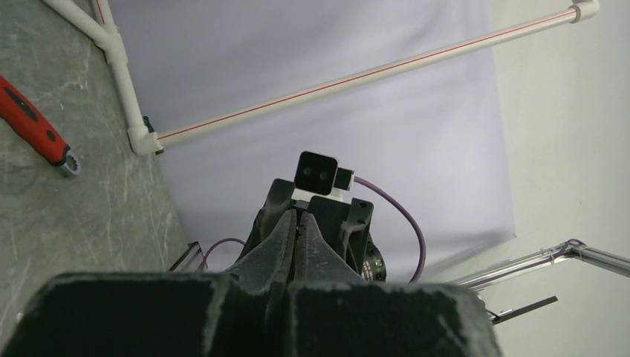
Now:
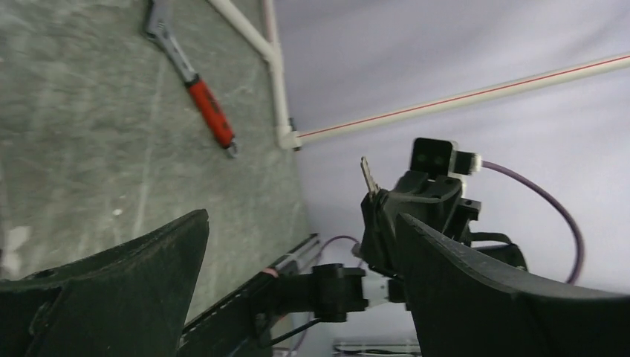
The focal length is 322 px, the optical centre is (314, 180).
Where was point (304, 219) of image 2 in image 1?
[179, 230]
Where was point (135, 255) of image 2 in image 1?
on the gripper
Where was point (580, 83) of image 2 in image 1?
[415, 72]
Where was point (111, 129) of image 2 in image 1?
out of view
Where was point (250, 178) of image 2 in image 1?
[102, 196]
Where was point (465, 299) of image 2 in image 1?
on the gripper
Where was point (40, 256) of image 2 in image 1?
out of view
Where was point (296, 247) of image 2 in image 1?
[176, 262]
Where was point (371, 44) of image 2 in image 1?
[229, 32]
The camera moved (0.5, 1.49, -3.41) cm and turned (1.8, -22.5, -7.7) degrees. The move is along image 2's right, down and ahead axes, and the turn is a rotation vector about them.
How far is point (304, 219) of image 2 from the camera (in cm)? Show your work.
Same point in image 1: (179, 230)
Lens distortion: small
Without the rotation = (179, 230) rotated by (-1.8, 22.5, 7.7) degrees = (306, 227)
Shift in y = 227 − 219 = 8 px, too small to triangulate
Estimated depth ≈ 77.1 cm
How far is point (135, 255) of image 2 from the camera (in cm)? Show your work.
Same point in image 1: it moves with the camera, so can't triangulate
Estimated depth ≈ 9.0 cm
